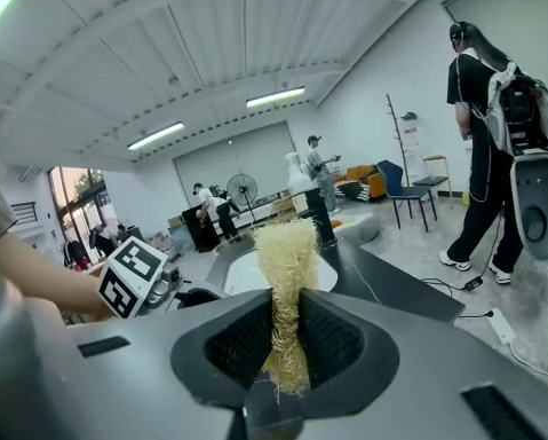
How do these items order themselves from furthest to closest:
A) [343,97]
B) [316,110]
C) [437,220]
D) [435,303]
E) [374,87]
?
[316,110] > [343,97] > [374,87] > [437,220] > [435,303]

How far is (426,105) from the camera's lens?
164.7cm

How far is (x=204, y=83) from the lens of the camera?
235.2 centimetres

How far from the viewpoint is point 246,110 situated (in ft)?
12.971

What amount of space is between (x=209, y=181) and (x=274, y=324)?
497.8cm

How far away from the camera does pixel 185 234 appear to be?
172.90 inches

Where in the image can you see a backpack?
(521,105)

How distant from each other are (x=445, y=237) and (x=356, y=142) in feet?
9.774

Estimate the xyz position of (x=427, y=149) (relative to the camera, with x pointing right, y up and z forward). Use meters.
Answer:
(2.322, 1.042, 1.919)

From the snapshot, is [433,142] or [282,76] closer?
[433,142]

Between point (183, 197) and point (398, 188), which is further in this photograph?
point (183, 197)

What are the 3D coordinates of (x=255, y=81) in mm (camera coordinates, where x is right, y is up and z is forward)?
(-379, 2503, 2606)

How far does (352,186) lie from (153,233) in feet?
18.237

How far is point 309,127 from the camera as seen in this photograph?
4482 mm

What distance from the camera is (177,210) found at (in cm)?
469.2

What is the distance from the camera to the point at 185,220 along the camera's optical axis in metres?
3.982

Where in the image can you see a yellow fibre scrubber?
(286, 259)

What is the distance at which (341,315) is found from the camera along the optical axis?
0.245 ft

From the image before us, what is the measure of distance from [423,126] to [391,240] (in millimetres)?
1876
